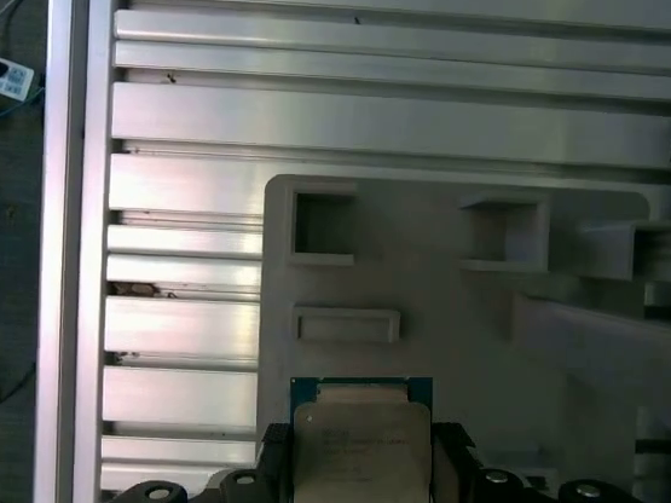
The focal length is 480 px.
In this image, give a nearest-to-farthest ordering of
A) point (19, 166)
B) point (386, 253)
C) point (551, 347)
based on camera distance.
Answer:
point (551, 347), point (386, 253), point (19, 166)

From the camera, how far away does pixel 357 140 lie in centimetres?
26.9

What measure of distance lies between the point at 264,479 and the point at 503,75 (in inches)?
9.76

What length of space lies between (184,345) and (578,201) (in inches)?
9.27

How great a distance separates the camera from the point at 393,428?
0.147 m

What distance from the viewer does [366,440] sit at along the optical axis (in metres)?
0.147

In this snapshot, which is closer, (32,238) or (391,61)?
(391,61)

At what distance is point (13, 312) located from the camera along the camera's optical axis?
41.87 inches

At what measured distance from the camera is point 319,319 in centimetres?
25.2

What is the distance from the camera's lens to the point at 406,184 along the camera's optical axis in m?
0.264

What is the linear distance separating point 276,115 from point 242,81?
27 mm

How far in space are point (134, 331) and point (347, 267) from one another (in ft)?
0.409

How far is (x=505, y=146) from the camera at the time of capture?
0.892 feet

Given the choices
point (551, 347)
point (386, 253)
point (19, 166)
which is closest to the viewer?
point (551, 347)

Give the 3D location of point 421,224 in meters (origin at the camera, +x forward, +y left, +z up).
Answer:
(0.265, -0.047, 0.015)

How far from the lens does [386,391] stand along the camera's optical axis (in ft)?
0.510

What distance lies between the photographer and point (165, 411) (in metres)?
0.268

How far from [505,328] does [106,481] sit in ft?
0.794

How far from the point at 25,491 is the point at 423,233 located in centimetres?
125.3

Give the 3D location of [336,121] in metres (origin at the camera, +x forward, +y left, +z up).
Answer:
(0.268, -0.001, 0.072)

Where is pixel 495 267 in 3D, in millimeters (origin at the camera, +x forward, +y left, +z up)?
(228, -76, -8)

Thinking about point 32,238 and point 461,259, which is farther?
point 32,238

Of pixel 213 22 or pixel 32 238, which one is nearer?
pixel 213 22
